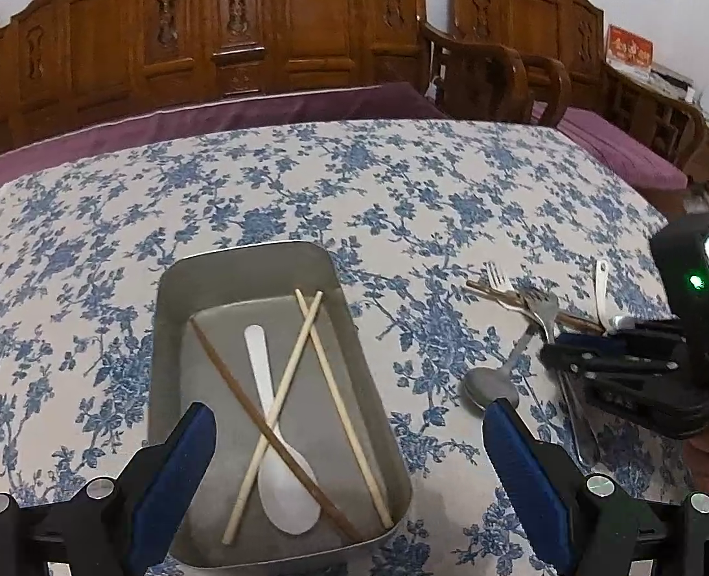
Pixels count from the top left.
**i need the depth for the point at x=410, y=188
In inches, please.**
I'd say 18.2 in.

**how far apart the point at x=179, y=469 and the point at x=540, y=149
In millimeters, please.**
Around 688 mm.

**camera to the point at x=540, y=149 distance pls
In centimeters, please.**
Depth: 60.0 cm.

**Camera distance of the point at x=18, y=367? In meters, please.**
Roughly 0.246 m from the viewpoint.

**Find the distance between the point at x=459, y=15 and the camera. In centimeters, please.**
About 109.8 cm from the camera.

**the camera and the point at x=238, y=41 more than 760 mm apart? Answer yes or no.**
yes

